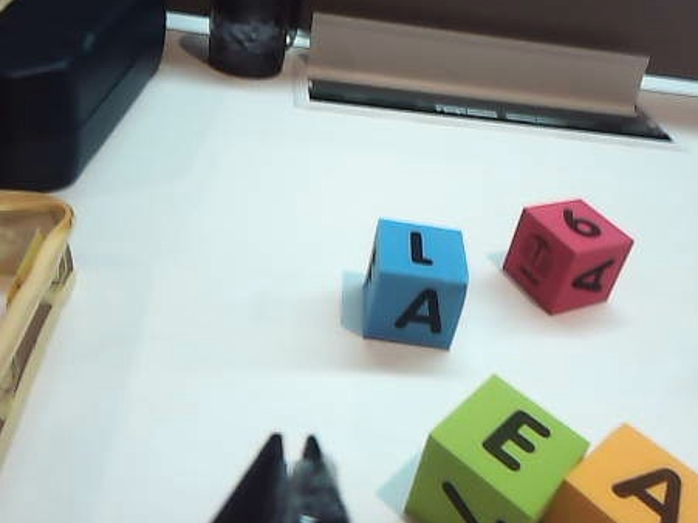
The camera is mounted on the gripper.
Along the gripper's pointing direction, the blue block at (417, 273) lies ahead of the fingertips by 24 cm.
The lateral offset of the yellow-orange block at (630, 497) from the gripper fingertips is 11 cm to the right.
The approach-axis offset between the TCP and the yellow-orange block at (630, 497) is 12 cm.
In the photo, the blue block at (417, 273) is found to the right of the gripper.
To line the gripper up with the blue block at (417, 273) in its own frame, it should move 4 cm to the right and 14 cm down.
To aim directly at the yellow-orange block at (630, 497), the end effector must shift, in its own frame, down.
